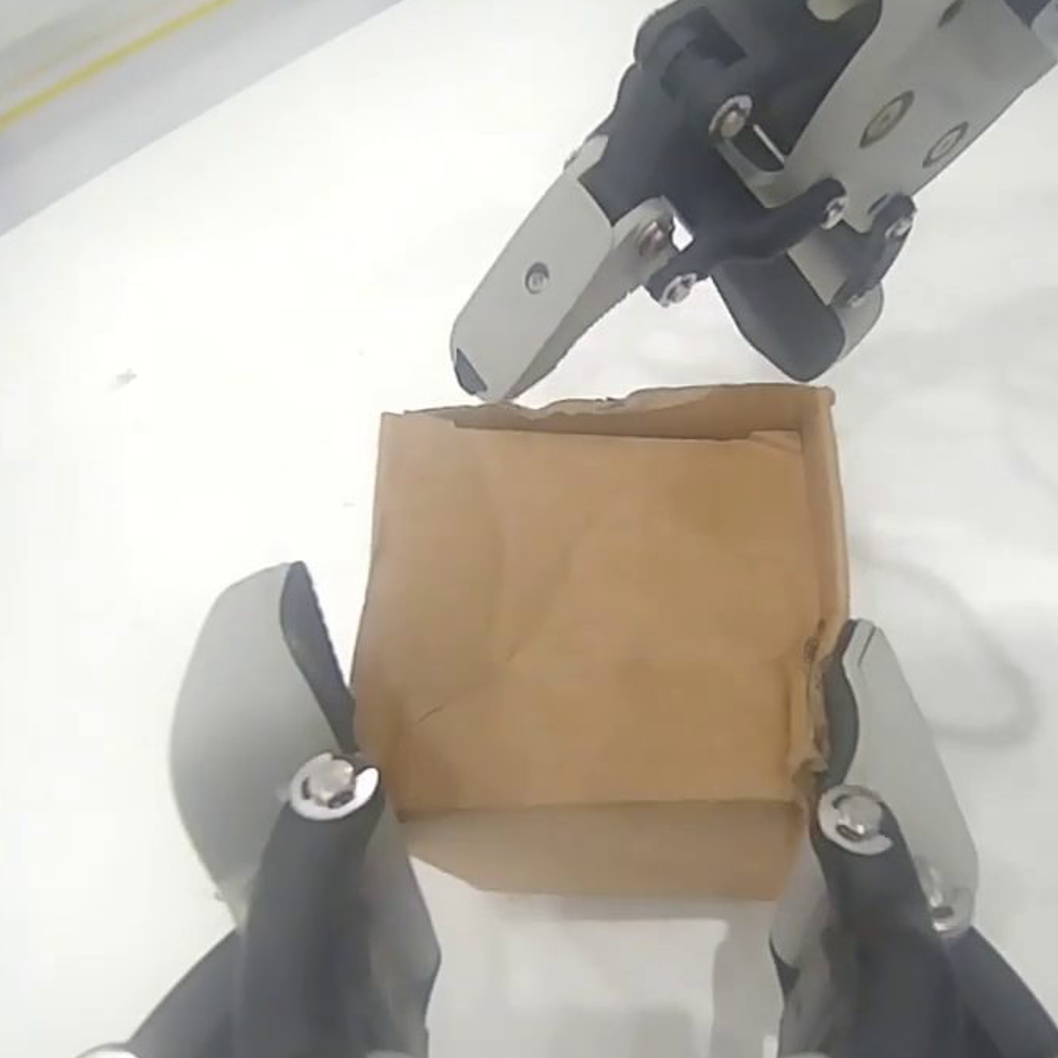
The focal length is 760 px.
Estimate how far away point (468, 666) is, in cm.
12.5
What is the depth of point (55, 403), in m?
0.311
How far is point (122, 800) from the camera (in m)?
0.217
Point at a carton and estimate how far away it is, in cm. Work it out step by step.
Location: (603, 548)
Endpoints: (357, 632), (832, 644)
Size in the image = √((832 − 357)² + (644 − 632)²) = 475 px
Actual size ≈ 8.0 cm
Depth = focal length × actual size ÷ size in the image = 760 × 8.0 ÷ 475 = 12.8 cm
